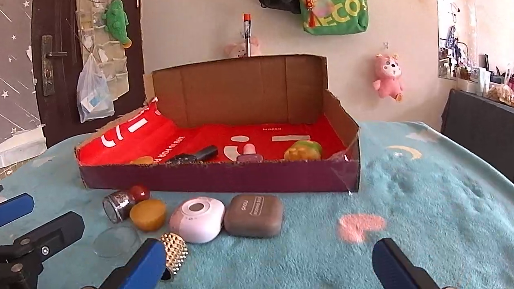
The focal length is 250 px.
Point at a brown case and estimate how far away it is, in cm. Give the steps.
Position in the image: (253, 216)
Edges: (224, 214), (282, 217)
Span in pixels = √((282 − 224)² + (217 − 214)²) = 58 px
Actual span ≈ 4.9 cm
Distance from the camera = focal length × actual span ÷ span in pixels = 250 × 4.9 ÷ 58 = 21.1 cm
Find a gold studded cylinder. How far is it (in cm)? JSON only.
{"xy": [175, 253], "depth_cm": 16.2}
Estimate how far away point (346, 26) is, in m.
0.984
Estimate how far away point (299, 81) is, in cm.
45.1
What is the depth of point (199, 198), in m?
0.220
